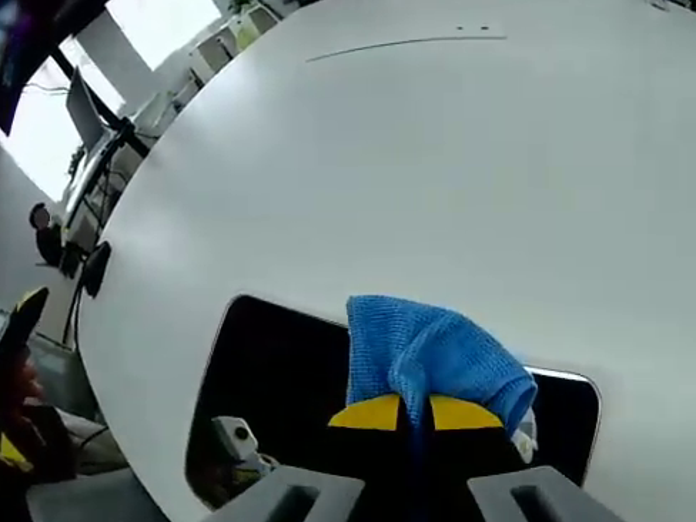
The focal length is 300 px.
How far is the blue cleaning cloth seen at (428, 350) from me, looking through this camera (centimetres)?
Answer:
~11.0 cm
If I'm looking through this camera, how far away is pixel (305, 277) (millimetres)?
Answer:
~190 mm
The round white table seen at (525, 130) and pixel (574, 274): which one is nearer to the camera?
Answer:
pixel (574, 274)
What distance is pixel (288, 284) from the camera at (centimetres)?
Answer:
~19.4 cm
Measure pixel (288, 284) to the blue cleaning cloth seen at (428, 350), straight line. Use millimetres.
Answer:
~111 mm
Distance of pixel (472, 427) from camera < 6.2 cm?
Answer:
no
